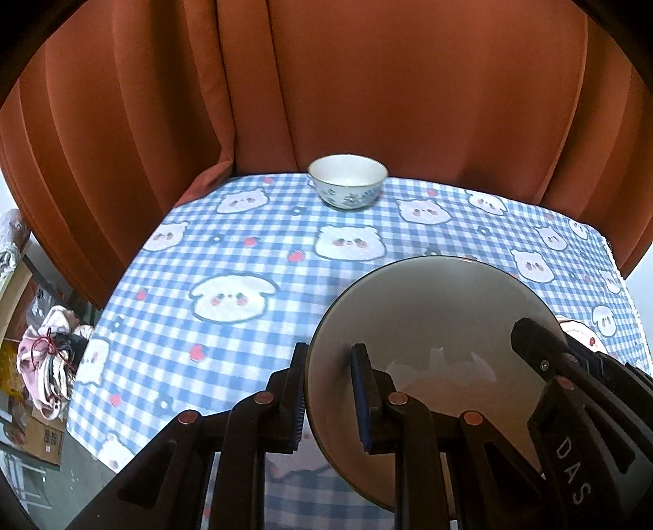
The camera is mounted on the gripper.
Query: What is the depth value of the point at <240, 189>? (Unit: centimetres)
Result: About 47.3 centimetres
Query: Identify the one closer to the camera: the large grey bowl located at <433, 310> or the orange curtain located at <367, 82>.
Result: The large grey bowl
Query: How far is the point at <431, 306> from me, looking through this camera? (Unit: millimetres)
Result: About 131 millimetres
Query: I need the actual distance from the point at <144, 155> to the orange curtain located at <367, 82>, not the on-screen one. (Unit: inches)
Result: About 18.8 inches
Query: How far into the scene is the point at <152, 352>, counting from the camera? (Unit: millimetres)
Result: About 251 millimetres
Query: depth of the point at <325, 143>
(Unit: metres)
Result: About 0.445 metres
